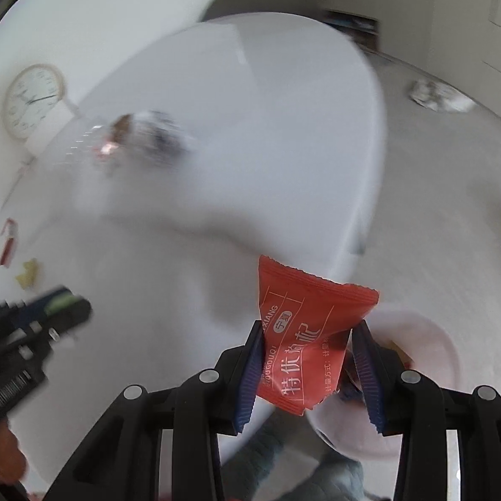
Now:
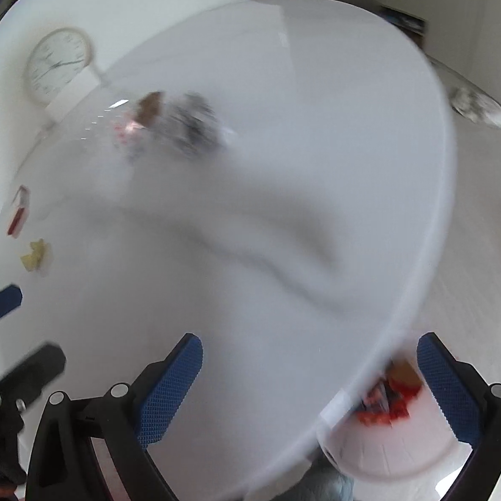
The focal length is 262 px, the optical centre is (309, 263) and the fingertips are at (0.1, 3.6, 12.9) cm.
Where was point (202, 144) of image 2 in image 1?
[168, 151]
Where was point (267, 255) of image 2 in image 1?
[232, 240]
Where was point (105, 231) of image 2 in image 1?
[92, 241]
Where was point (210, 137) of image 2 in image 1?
[174, 143]
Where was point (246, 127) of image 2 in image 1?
[207, 134]
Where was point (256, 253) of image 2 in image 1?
[223, 240]
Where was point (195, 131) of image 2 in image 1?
[161, 140]
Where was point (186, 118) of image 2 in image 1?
[152, 129]
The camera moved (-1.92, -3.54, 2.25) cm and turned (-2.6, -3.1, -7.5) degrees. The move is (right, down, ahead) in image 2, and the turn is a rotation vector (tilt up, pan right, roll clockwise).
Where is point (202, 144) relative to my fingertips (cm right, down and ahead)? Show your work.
Match in image 1: (168, 151)
Lens distortion: too large to triangulate
Estimated depth ≈ 20.4 cm
Right of the camera ≈ -9.7 cm
Down from the camera ≈ -10.7 cm
Offset = (right, down, depth) - fingertips = (-9.7, -10.7, 20.4) - (0.1, 3.6, 12.9) = (-9.8, -14.3, 7.5) cm
Between the fingers? no
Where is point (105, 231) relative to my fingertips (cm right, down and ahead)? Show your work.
Match in image 1: (92, 241)
Lens distortion: too large to triangulate
Estimated depth ≈ 21.4 cm
Right of the camera ≈ -21.7 cm
Down from the camera ≈ -3.4 cm
Offset = (right, down, depth) - fingertips = (-21.7, -3.4, 21.4) - (0.1, 3.6, 12.9) = (-21.8, -7.0, 8.5) cm
Between the fingers? no
